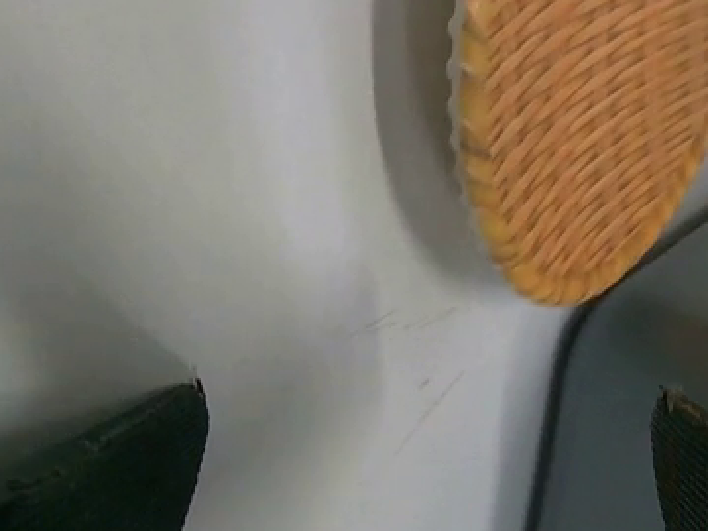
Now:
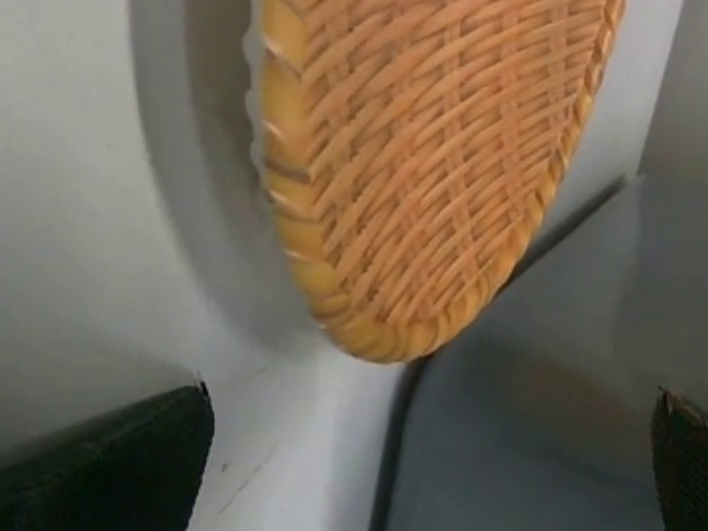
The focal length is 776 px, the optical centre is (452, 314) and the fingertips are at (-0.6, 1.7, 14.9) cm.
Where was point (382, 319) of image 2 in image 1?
[544, 269]
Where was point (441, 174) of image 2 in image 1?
[593, 155]
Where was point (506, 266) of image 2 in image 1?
[652, 234]
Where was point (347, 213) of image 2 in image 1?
[517, 184]
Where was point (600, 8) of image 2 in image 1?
out of view
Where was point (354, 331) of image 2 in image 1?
[522, 275]
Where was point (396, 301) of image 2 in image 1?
[555, 257]
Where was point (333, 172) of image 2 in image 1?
[506, 152]
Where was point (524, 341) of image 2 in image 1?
[672, 304]
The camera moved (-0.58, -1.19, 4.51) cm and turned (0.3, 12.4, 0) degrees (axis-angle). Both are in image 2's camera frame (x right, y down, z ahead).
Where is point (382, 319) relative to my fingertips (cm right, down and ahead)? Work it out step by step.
In image 1: (544, 269)
Lens distortion: small
Without the rotation = (544, 269) rotated by (-0.3, -12.4, 0) degrees = (375, 273)
Parallax in y = 273 − 319 = -46 px
Pixels from centre = 273 − 314 = -41 px
Depth = (focal length × move down − pixels from centre × move ahead) / parallax = (776 × (-1.19) − (-41) × 4.51) / (-46) = (-923.44 − (-184.91)) / (-46) = -738.53 / (-46) = 16.1 cm
Right of the camera = (x − centre x) × depth / focal length = (382 − 452) × 16.1 / 776 = -1.5 cm
Down from the camera = (y − centre y) × depth / focal length = (319 − 314) × 16.1 / 776 = 0.1 cm
Offset = (right, down, depth) − fingertips = (-1.5, 0.1, 16.1) − (-0.6, 1.7, 14.9) = (-0.9, -1.6, 1.2) cm
Would the fingertips close on that exact spot? no
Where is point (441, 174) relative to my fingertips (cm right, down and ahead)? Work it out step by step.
In image 1: (593, 155)
Lens distortion: small, but there's too little parallax to triangulate reliably
Depth by eye ≈ 18.1 cm
Right of the camera = (x − centre x) × depth / focal length = (441 − 452) × 18.1 / 776 = -0.3 cm
Down from the camera = (y − centre y) × depth / focal length = (174 − 314) × 18.1 / 776 = -3.3 cm
Offset = (right, down, depth) − fingertips = (-0.3, -3.3, 18.1) − (-0.6, 1.7, 14.9) = (0.3, -5.0, 3.2) cm
Would the fingertips close on that exact spot? no
